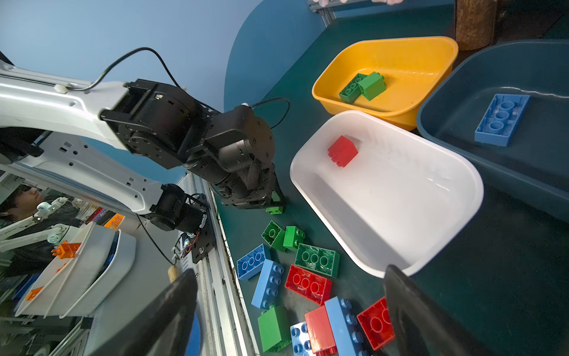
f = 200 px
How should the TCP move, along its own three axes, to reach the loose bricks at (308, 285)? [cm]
3.5 right, 19.6 down, 12.5 forward

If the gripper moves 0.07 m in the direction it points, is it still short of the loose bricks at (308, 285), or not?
Yes.

